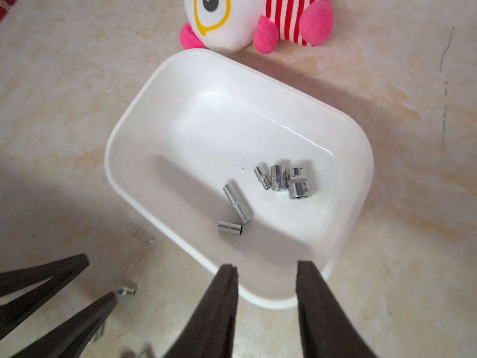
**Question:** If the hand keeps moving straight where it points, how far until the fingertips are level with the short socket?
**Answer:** Around 12.7 centimeters to go.

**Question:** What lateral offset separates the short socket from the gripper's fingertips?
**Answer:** It's 3.7 centimeters left.

